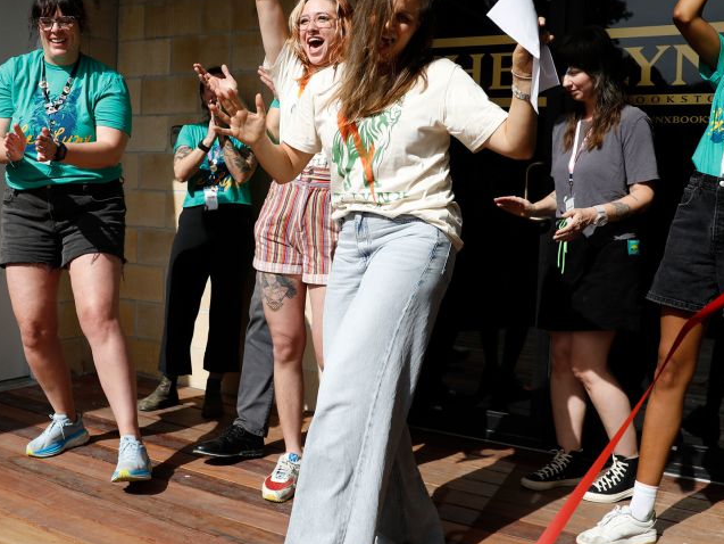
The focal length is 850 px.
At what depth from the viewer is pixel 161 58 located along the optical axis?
4691 mm

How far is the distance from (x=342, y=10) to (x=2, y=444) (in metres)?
2.26

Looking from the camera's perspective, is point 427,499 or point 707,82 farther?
point 707,82

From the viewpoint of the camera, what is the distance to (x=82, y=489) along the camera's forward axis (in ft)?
9.93

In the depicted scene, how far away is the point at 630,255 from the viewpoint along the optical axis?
3.14 m

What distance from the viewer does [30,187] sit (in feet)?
10.1

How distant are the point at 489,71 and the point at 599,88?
76 cm

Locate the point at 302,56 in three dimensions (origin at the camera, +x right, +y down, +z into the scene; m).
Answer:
(-0.19, -0.70, 2.75)

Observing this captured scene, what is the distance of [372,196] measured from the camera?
225 cm

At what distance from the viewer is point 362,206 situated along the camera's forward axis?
7.46 feet

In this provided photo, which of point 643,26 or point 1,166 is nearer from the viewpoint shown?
point 643,26

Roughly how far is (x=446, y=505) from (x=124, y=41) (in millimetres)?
3281

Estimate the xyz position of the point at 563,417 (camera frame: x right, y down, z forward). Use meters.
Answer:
(0.77, 0.56, 3.35)

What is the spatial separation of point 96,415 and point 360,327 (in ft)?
7.57

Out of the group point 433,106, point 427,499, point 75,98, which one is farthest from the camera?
point 75,98

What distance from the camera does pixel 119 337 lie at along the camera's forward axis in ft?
10.2

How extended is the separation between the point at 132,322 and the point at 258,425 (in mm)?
1684

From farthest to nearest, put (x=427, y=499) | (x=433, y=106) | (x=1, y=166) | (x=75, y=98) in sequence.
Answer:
(x=1, y=166)
(x=75, y=98)
(x=427, y=499)
(x=433, y=106)

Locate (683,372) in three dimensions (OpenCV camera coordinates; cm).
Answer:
(101, 32, 275)

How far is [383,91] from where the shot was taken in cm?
223

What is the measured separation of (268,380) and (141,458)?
0.63m

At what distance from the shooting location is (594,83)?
3.16 meters
